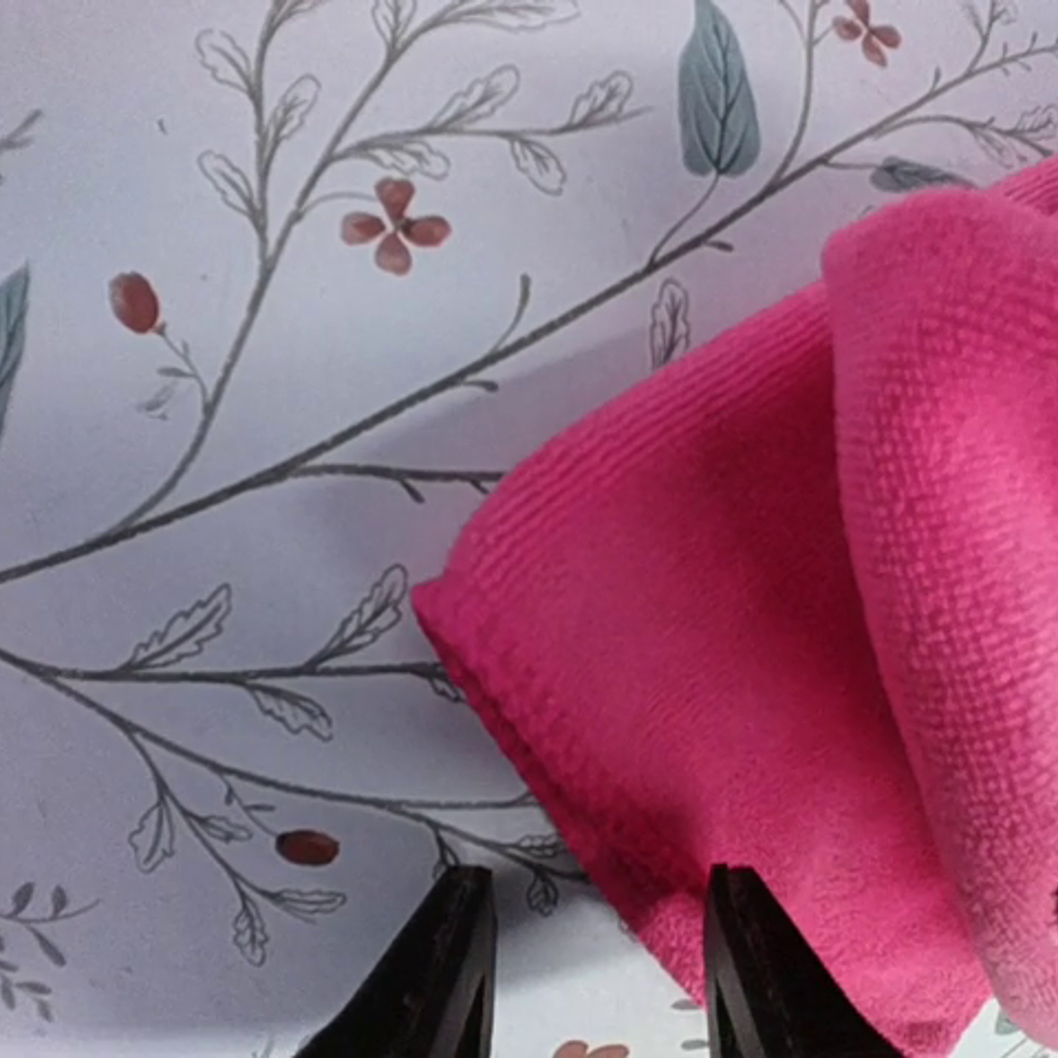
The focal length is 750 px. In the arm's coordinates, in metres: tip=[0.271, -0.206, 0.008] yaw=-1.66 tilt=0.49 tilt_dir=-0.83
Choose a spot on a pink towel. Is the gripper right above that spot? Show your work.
Pink towel: pixel (821, 616)
Where the gripper would land: (595, 892)
Offset right in the image ≈ 0.031 m
Offset up in the image ≈ 0.039 m
Image right, in the arm's axes = (cos(yaw), sin(yaw)) = (cos(-1.66), sin(-1.66)) = (-0.089, -0.996)
Image up, in the arm's axes = (-sin(yaw), cos(yaw)) = (0.996, -0.089)
Move = offset right * image right + offset up * image up = 0.031 * (-0.089, -0.996) + 0.039 * (0.996, -0.089) = (0.036, -0.034) m
Goal = tip + move = (0.271, -0.206) + (0.036, -0.034) = (0.307, -0.240) m
Distance to move = sqrt(0.036^2 + (-0.034)^2) = 0.050 m
Lined up (within 0.02 m)? 0.050 >= 0.02, so no
